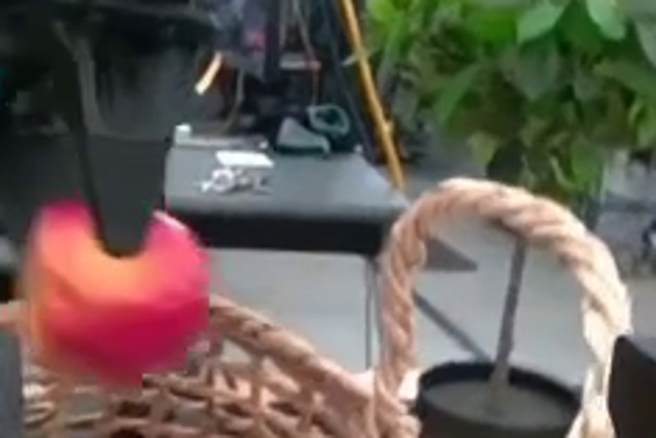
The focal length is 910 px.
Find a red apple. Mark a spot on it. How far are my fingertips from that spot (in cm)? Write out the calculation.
Where the fingertips would meet: at (335, 366), depth ≈ 10.9 cm
Red apple: at (115, 313), depth ≈ 29.9 cm
Forward = object depth - fingertip depth = 29.9 - 10.9 = 19.0 cm
Right of the fingertips ≈ -5.4 cm
Down from the fingertips ≈ 1.5 cm
Total distance = √(forward² + right² + down²) = √(19.0² + (-5.4)² + 1.5²) = 19.8 cm
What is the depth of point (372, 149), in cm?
142.9
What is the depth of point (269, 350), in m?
0.382
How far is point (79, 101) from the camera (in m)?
0.274
